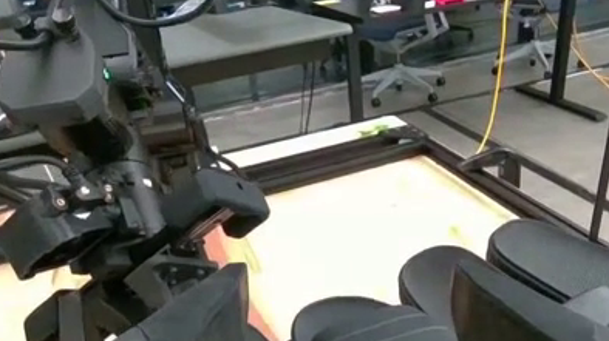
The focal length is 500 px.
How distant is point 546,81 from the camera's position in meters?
3.65

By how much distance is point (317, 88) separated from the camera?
3.81m

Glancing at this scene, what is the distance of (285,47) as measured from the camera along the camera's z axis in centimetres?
102.5

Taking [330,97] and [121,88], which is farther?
[330,97]

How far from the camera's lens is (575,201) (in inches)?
88.44

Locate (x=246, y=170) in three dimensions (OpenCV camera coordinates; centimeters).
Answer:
(-8.7, 0.1, 75.6)

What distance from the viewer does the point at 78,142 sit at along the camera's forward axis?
0.920 feet

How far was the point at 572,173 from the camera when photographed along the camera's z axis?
2476mm

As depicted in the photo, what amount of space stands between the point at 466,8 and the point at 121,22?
8.628 feet

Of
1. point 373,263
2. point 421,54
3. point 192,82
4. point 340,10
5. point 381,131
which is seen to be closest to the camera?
point 373,263

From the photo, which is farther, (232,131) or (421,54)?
(421,54)

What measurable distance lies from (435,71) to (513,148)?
1247mm

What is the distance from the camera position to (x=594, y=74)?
3.74 meters

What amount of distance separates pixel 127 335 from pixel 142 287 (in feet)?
0.75

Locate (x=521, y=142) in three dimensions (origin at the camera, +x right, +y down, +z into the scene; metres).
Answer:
(1.244, -0.157, 2.849)

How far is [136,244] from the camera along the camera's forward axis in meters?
0.30

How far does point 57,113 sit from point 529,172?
2.63m

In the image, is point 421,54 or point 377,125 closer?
point 377,125

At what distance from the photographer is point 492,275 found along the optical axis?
0.10 metres

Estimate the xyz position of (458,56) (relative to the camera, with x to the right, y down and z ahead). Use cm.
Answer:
(133.1, -98.4, 435.3)

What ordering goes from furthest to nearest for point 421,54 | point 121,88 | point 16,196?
1. point 421,54
2. point 16,196
3. point 121,88

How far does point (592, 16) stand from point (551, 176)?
9.472 ft

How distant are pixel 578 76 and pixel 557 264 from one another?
3.92 m
